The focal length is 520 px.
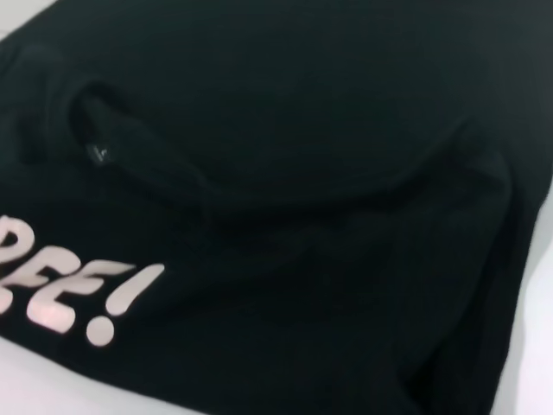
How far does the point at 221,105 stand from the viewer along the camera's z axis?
0.40m

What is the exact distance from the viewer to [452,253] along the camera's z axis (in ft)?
0.89

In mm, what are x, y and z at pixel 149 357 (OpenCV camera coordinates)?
(-65, 72, 257)

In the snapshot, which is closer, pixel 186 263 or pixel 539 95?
pixel 186 263

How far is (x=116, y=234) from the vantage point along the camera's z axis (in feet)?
1.06

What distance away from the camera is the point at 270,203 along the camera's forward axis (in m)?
0.31

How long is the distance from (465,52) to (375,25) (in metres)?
0.08

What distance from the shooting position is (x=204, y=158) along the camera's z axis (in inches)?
14.03

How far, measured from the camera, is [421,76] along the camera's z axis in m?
0.38

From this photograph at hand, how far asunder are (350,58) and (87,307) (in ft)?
0.88

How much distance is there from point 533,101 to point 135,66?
31.8cm

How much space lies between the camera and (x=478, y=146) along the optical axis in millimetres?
321

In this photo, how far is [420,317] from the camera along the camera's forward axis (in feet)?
0.82

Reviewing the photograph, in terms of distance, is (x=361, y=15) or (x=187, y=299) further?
(x=361, y=15)

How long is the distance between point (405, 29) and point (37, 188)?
0.31 metres

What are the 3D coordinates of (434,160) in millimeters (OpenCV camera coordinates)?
(92, -29, 316)

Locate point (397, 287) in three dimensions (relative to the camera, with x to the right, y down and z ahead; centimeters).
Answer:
(5.8, 3.9, 26.3)

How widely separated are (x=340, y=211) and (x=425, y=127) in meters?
0.09

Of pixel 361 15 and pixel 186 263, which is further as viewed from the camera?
pixel 361 15

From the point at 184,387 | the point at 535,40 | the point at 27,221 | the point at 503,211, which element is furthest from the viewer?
the point at 535,40

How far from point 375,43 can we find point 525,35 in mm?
112

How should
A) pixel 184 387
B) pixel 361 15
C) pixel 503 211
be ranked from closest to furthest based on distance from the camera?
1. pixel 184 387
2. pixel 503 211
3. pixel 361 15

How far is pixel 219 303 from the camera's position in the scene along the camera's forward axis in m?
0.27
